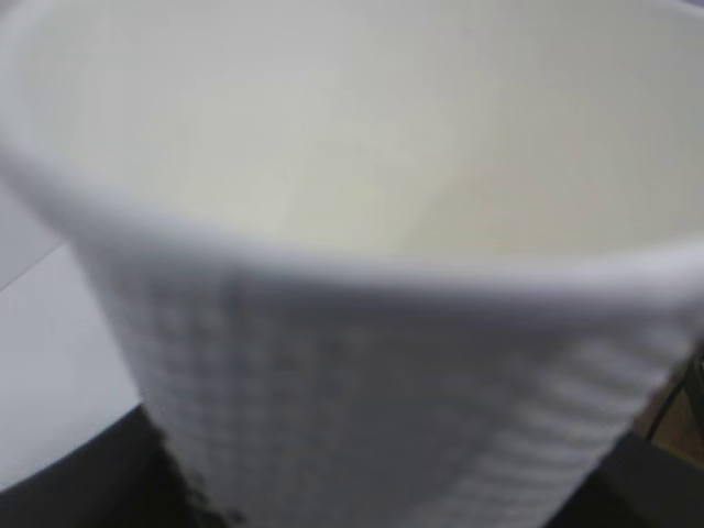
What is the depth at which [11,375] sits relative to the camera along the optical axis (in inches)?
19.06

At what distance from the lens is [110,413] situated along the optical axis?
17.54 inches

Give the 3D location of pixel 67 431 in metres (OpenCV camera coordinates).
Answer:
(-0.225, 0.147, 0.433)

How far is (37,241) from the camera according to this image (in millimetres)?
655

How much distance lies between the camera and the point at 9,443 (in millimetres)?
424

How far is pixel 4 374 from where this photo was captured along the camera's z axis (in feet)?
1.593

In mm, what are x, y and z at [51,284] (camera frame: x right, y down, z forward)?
(-329, 42, 596)

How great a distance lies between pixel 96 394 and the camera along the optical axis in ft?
1.519

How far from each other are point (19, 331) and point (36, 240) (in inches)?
6.36

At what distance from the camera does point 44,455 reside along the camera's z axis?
1.359 feet

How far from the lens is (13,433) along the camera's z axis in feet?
1.417

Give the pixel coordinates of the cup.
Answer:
(362, 219)

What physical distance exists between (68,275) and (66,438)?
0.236 m
